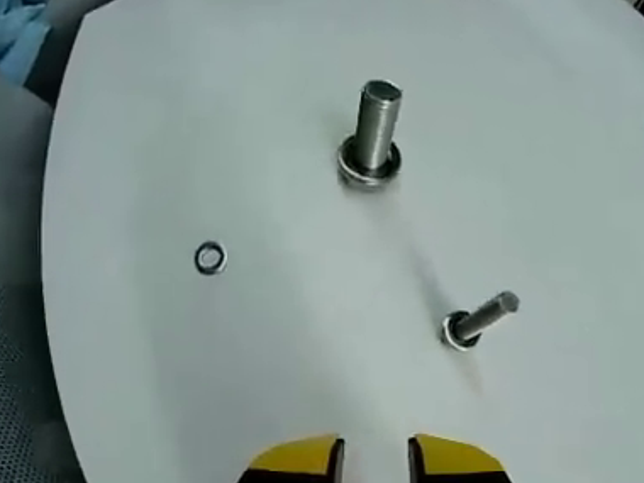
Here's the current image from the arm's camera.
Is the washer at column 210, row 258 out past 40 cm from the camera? no
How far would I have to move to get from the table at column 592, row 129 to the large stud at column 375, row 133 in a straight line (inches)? 9.3 in
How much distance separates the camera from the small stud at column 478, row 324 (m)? 0.138 m
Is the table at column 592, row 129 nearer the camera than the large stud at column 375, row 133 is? no
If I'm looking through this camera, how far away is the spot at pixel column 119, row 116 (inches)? 9.7 in
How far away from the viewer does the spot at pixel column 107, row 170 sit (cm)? 22.1 cm
